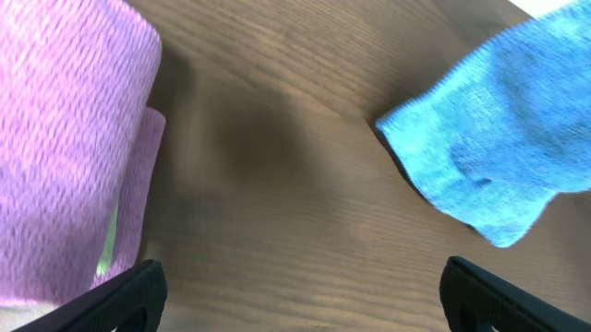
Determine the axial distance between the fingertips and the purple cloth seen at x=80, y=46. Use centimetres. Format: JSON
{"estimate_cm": 5.0}
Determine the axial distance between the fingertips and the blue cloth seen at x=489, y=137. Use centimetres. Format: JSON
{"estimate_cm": 16.3}
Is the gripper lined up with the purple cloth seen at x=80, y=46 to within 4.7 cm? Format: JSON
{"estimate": false}
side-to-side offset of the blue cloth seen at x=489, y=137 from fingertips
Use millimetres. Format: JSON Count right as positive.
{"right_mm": 160}
